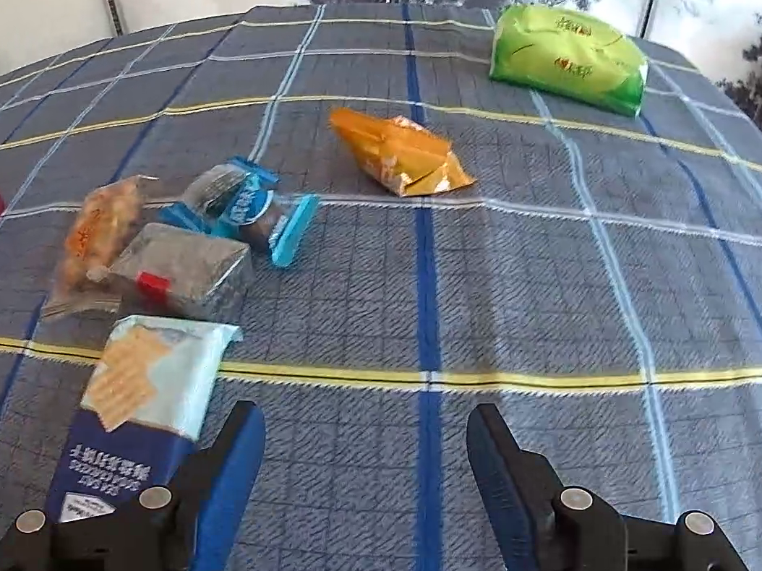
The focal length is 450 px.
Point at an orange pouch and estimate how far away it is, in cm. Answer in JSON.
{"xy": [397, 154], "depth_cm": 22.5}
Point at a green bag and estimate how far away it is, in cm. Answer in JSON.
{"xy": [571, 60], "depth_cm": 29.4}
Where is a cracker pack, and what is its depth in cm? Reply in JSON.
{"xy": [144, 407], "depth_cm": 15.5}
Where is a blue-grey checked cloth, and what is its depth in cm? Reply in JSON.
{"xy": [506, 269], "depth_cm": 21.1}
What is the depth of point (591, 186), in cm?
25.2
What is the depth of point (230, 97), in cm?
32.6
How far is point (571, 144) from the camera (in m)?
0.28
